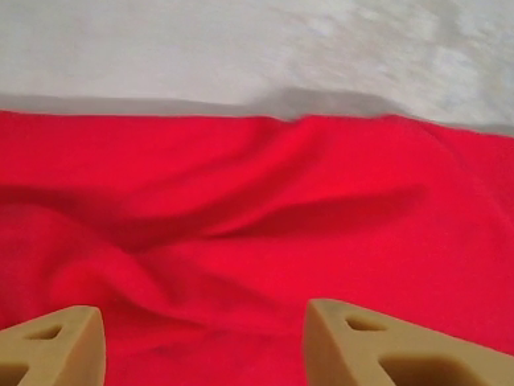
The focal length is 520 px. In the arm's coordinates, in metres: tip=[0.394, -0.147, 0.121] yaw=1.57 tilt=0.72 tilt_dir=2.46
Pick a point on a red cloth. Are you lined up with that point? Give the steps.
Red cloth: pixel (202, 229)
Where the gripper would land, going straight down: (82, 265)
Offset right in the image ≈ 0.051 m
Offset up in the image ≈ 0.007 m
Image right, in the arm's axes = (cos(yaw), sin(yaw)) = (cos(1.57), sin(1.57)) = (0.001, 1.000)
Image up, in the arm's axes = (-sin(yaw), cos(yaw)) = (-1.000, 0.001)
Move = offset right * image right + offset up * image up = 0.051 * (0.001, 1.000) + 0.007 * (-1.000, 0.001) = (-0.007, 0.051) m
New position = tip + move = (0.394, -0.147) + (-0.007, 0.051) = (0.387, -0.096) m
Length of the move = sqrt((-0.007)^2 + 0.051^2) = 0.051 m
Lined up (within 0.02 m)? 0.051 >= 0.02, so no
